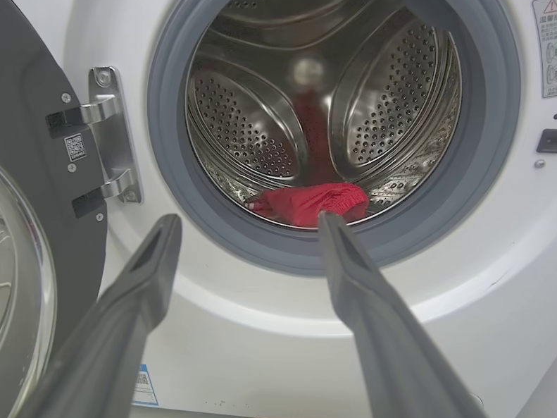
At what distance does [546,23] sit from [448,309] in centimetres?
29.0

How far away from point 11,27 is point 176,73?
0.413ft

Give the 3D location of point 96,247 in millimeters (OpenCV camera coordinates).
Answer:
(-175, 38, 324)

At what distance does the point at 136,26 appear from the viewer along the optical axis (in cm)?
29.1

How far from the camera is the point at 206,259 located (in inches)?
16.27

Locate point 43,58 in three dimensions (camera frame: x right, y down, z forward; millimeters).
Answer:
(-173, -111, 242)

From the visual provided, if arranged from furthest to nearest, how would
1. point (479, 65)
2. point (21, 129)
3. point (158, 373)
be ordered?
1. point (158, 373)
2. point (479, 65)
3. point (21, 129)

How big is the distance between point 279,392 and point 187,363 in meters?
0.138

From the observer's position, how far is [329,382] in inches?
18.99

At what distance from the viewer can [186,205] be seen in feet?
1.227

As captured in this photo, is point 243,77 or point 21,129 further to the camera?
point 243,77

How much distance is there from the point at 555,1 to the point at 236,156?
0.564 metres

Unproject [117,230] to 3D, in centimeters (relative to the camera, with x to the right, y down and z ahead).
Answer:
(-18.1, 2.5, 38.3)

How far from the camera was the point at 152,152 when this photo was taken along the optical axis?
0.351 m

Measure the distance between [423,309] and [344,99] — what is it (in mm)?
415

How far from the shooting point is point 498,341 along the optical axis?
423 millimetres

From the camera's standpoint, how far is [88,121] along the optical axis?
0.966 feet

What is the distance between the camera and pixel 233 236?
39.4 cm

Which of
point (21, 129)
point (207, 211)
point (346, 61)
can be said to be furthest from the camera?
point (346, 61)

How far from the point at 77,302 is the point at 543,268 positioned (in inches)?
18.16

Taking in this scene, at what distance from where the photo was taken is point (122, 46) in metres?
0.300

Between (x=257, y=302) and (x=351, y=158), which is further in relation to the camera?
(x=351, y=158)

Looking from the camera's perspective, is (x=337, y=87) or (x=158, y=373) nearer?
(x=158, y=373)
